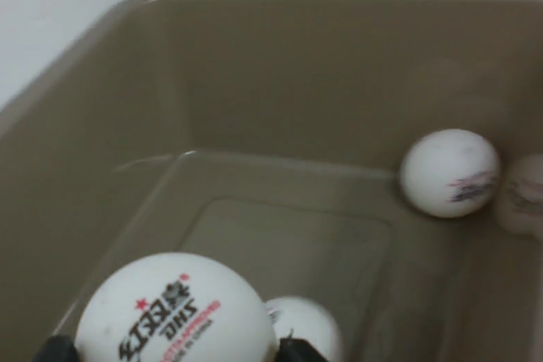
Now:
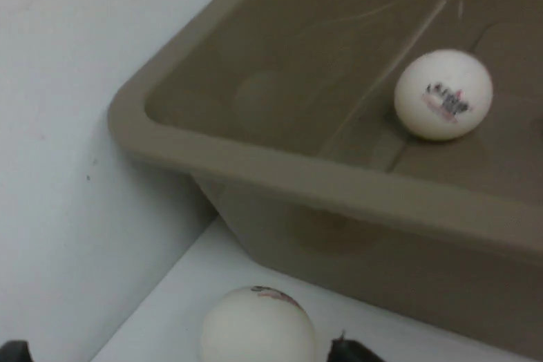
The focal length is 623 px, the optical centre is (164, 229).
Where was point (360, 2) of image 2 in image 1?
[58, 209]
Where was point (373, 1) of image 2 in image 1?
[77, 201]
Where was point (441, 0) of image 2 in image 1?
[172, 167]
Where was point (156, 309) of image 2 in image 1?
out of view
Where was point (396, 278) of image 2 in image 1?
out of view
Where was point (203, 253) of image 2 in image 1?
out of view
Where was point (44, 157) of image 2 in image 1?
out of view
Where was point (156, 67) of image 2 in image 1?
out of view
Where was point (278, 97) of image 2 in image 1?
out of view
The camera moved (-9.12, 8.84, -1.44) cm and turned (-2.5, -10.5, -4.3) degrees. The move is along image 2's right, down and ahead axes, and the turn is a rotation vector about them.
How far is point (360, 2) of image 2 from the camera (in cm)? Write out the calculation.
In image 1: (58, 209)
Lens distortion: small
Without the rotation = (58, 209) rotated by (2.5, 10.5, 4.3) degrees = (176, 179)
Shift in x = 176 - 360 = -184 px
Pixels from centre = 176 - 164 = 12 px
Depth = (focal length × move right - pixels from centre × move ahead) / shift = (623 × (-9.12) - 12 × (-1.44)) / (-184) = (-5681.76 - (-17.28)) / (-184) = -5664.48 / (-184) = 30.8 cm
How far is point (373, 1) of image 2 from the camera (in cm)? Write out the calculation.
In image 1: (77, 201)
Lens distortion: small
Without the rotation = (77, 201) rotated by (2.5, 10.5, 4.3) degrees = (195, 172)
Shift in x = 195 - 373 = -178 px
Pixels from centre = 195 - 164 = 31 px
Depth = (focal length × move right - pixels from centre × move ahead) / shift = (623 × (-9.12) - 31 × (-1.44)) / (-178) = (-5681.76 - (-44.64)) / (-178) = -5637.12 / (-178) = 31.7 cm
